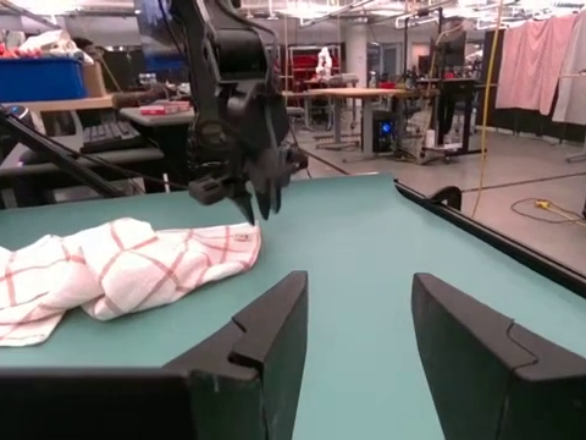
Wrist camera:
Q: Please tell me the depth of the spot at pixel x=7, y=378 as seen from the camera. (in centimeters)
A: 3.7
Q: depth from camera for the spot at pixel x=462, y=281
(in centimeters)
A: 43.5
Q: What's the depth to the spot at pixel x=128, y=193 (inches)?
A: 32.3
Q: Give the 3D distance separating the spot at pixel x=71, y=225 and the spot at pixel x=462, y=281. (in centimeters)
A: 59.4
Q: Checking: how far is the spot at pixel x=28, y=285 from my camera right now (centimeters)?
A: 44.8
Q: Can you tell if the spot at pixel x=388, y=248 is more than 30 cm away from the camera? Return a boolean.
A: True
